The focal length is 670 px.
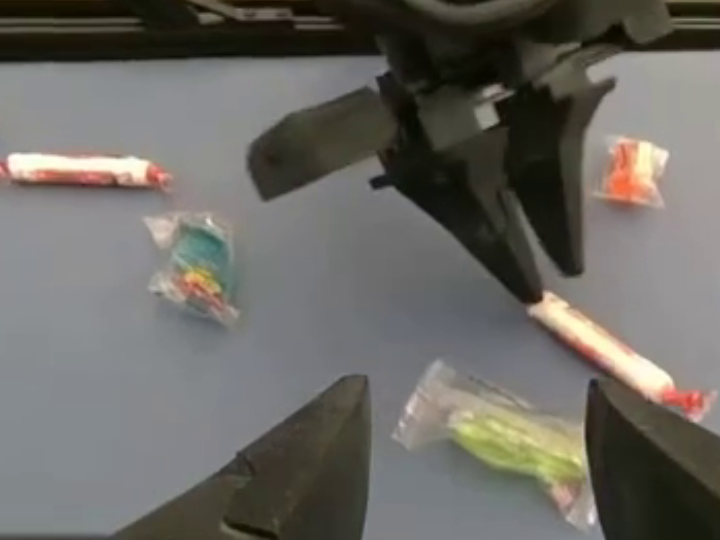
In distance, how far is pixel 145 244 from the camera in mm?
296

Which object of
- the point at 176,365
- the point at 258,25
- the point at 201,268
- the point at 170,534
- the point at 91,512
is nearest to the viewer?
the point at 170,534

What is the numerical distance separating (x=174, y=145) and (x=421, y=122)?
0.575 ft

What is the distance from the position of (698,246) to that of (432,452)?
0.18 metres

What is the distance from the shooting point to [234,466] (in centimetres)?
7.3

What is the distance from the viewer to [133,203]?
31.7 cm

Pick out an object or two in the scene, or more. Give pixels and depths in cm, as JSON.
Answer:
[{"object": "stick", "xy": [613, 353], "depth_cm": 24.8}]

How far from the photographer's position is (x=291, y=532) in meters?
0.06

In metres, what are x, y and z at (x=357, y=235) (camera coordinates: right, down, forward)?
(0.000, -0.015, 0.305)

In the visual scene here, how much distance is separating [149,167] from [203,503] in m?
0.28

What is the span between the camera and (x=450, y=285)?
284 mm

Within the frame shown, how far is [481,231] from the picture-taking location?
0.827ft

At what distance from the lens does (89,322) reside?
0.26m

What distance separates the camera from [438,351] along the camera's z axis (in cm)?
25.6

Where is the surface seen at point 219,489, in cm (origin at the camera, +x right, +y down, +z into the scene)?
(-1.4, 2.2, 6.8)

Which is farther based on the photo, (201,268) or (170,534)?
(201,268)

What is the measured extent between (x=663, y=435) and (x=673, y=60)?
1.535 feet

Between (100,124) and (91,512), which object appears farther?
(100,124)
